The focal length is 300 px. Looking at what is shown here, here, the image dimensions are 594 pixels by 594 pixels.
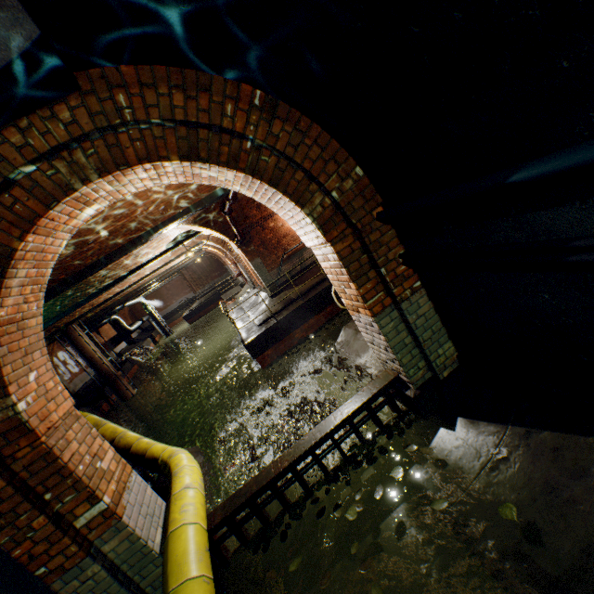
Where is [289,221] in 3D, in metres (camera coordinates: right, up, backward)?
(-0.09, 0.91, -3.58)

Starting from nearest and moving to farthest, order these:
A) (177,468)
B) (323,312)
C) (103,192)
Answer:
(103,192)
(177,468)
(323,312)

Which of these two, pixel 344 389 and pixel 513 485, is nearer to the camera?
pixel 513 485

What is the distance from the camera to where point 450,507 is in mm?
2750

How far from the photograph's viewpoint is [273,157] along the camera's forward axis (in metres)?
2.86

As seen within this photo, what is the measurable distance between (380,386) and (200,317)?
32.9 metres

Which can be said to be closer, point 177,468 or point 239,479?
point 177,468

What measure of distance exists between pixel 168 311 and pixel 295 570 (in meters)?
45.8

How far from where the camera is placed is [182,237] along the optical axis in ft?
38.7

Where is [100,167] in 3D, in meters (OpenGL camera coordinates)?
(-1.64, 1.08, -2.49)

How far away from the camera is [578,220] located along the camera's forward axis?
170cm

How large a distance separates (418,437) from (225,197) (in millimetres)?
7353

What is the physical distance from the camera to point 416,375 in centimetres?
362

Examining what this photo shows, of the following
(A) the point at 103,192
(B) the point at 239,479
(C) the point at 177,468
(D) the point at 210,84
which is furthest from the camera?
(B) the point at 239,479

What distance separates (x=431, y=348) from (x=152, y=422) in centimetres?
2062

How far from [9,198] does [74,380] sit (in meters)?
24.8

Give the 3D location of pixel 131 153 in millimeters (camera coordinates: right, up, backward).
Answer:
(-1414, 1224, -2535)

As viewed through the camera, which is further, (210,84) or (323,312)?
(323,312)

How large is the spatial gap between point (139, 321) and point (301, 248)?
2810 centimetres

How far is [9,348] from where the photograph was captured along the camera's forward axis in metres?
2.54

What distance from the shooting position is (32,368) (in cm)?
281

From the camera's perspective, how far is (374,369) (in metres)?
5.00

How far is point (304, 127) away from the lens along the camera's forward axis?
2.77m
